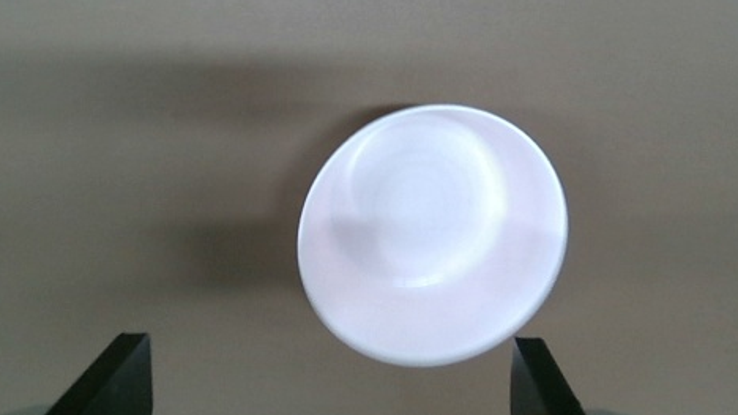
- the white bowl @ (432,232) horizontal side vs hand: right
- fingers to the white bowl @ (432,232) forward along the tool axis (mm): 146
